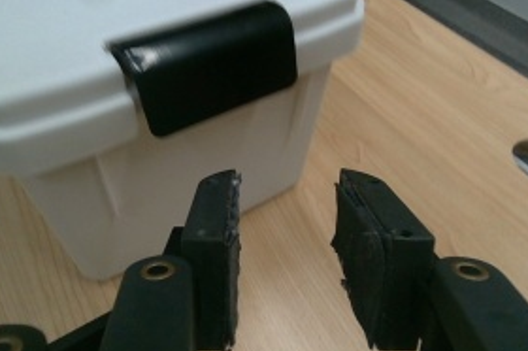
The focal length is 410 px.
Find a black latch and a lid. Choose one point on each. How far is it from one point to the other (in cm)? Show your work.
Black latch: at (208, 65), depth: about 15.0 cm
Lid: at (19, 17), depth: about 15.2 cm
Offset across the image: about 7.3 cm
Depth offset = 15.2 - 15.0 = 0.2 cm
Total distance = sqrt(offset across the image^2 + depth offset^2) = sqrt(7.3^2 + 0.2^2) = 7.3 cm
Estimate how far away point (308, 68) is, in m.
0.188
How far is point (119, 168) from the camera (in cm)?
17.5
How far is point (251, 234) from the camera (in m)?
0.265
